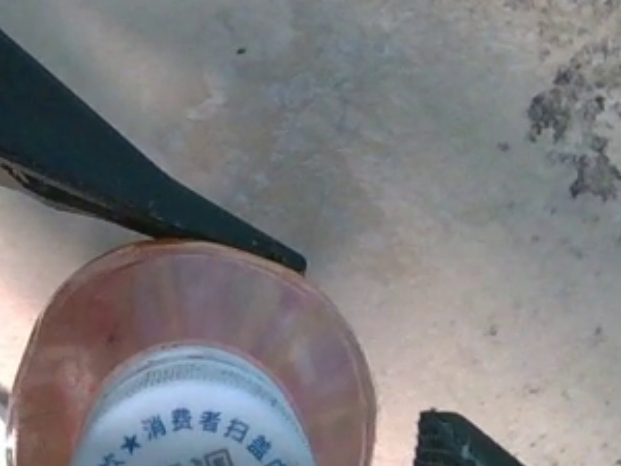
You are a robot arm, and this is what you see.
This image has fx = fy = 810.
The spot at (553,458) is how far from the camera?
approx. 0.294m
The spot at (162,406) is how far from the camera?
approx. 0.094m
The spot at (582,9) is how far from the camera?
approx. 0.311m
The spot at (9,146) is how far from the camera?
approx. 0.127m
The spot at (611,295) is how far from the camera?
approx. 0.303m
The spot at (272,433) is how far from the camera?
approx. 0.094m
